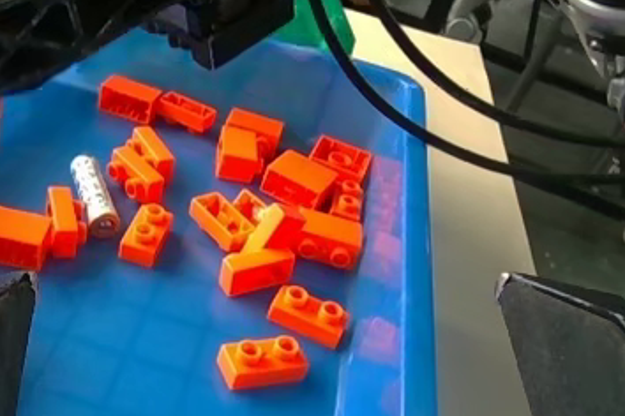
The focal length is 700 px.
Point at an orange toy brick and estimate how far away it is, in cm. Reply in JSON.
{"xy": [265, 364], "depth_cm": 25.2}
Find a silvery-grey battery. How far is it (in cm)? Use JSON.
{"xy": [103, 222], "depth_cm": 29.8}
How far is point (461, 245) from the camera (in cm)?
35.8
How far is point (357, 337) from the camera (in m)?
0.268
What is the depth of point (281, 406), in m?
0.250
